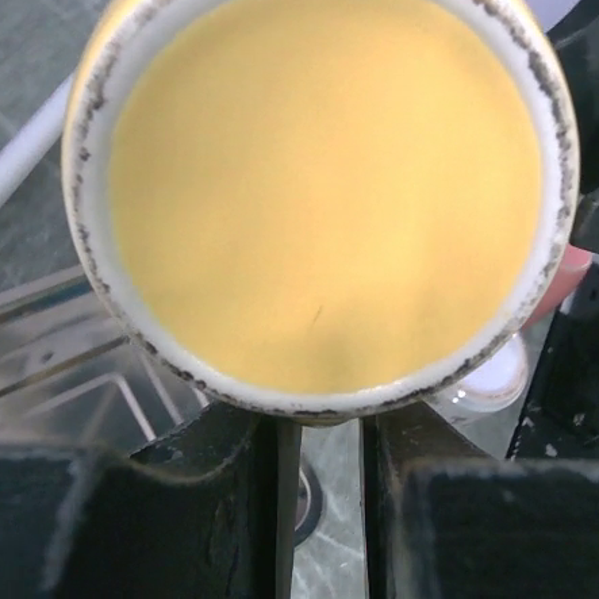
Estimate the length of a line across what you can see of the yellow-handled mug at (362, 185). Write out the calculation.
Physical size ≈ 5.9 cm
Opposite edges: (64, 185), (576, 185)
Apparent size = 576 - 64 = 512 px
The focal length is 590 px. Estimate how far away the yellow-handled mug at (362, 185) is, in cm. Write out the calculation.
Distance = focal length × physical size / apparent size = 590 × 5.9 / 512 = 6.8 cm
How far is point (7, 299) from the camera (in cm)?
41.4
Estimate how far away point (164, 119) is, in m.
0.062
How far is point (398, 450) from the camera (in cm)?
7.7
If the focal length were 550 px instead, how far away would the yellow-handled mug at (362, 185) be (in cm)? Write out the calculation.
Distance = focal length × physical size / apparent size = 550 × 5.9 / 512 = 6.3 cm
